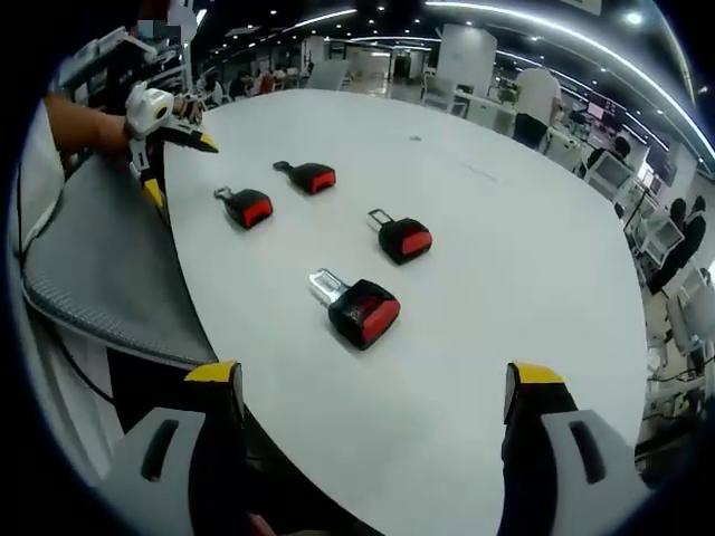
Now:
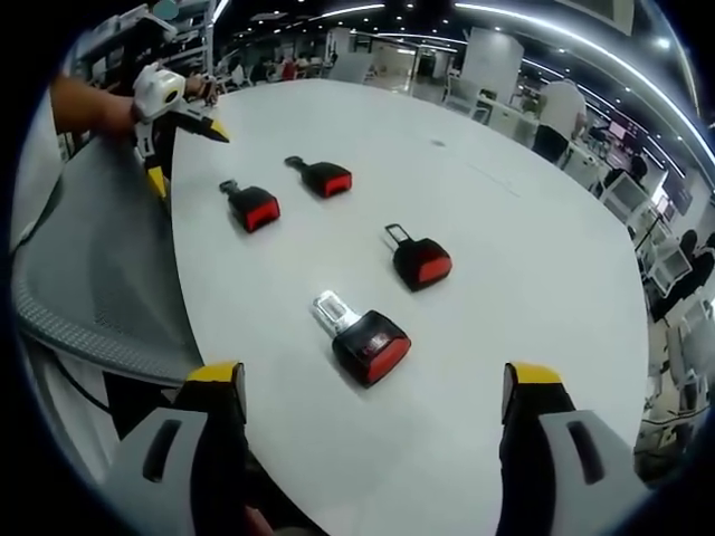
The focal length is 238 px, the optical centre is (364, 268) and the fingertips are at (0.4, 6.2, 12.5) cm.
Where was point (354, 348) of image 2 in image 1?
[348, 311]
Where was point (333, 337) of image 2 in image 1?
[328, 307]
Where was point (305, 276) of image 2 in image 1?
[299, 261]
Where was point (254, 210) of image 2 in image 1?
[249, 208]
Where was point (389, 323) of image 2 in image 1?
[378, 288]
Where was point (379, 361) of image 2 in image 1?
[372, 320]
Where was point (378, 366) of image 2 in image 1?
[371, 326]
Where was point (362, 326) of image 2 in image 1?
[354, 292]
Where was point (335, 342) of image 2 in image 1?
[330, 310]
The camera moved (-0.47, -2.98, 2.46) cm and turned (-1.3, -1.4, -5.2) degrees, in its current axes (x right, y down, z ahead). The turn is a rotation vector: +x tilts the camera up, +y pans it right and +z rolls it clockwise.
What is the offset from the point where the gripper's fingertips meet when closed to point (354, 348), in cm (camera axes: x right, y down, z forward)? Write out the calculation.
Same point in image 1: (348, 311)
Lens distortion: small
With the camera's turn undone = (348, 311) rotated by (1.3, 1.4, 5.2) degrees = (350, 304)
Shift in y = 304 − 348 = -44 px
Pixels from centre = 304 − 268 = 36 px
Depth = (focal length × move down − pixels from centre × move ahead) ÷ shift = (238 × (-2.98) − 36 × 2.46) ÷ (-44) = (-709.24 − 88.56) ÷ (-44) = -797.8 ÷ (-44) = 18.1 cm
Right of the camera ≈ -0.8 cm
Down from the camera ≈ 6.3 cm
From the fingertips = (right, down, depth) − fingertips = (-0.8, 6.3, 18.1) − (0.4, 6.2, 12.5) = (-1.2, 0.1, 5.6) cm
Between the fingers? no
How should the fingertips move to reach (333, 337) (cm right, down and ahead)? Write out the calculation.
Same point in image 1: (328, 307)
Lens distortion: small
With the camera's turn undone = (328, 307) rotated by (1.3, 1.4, 5.2) degrees = (331, 298)
Shift in y = 298 − 337 = -39 px
Pixels from centre = 298 − 268 = 30 px
Depth = (focal length × move down − pixels from centre × move ahead) ÷ shift = (238 × (-2.98) − 30 × 2.46) ÷ (-39) = (-709.24 − 73.8) ÷ (-39) = -783.04 ÷ (-39) = 20.1 cm
Right of the camera ≈ -2.7 cm
Down from the camera ≈ 6.0 cm
From the fingertips = (right, down, depth) − fingertips = (-2.7, 6.0, 20.1) − (0.4, 6.2, 12.5) = (-3.1, -0.2, 7.6) cm
Between the fingers? no
